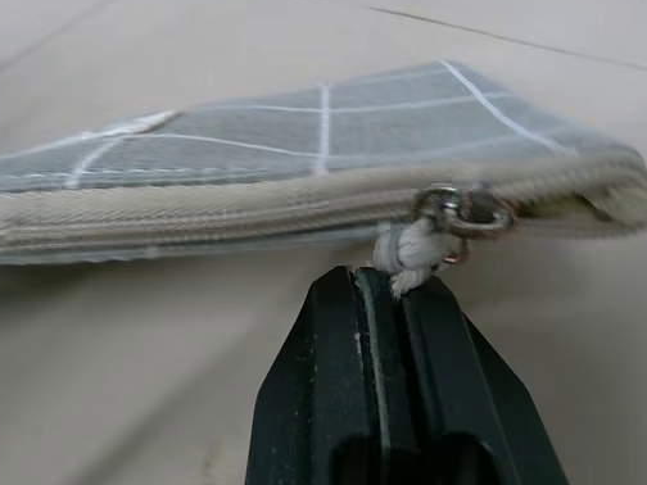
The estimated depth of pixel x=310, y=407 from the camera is 61 mm.
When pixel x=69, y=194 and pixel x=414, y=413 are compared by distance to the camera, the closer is pixel x=414, y=413.
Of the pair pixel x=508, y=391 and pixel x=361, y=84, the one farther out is pixel x=361, y=84.
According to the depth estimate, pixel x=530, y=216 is 75 mm from the camera.
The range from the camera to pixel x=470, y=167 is 76 mm.
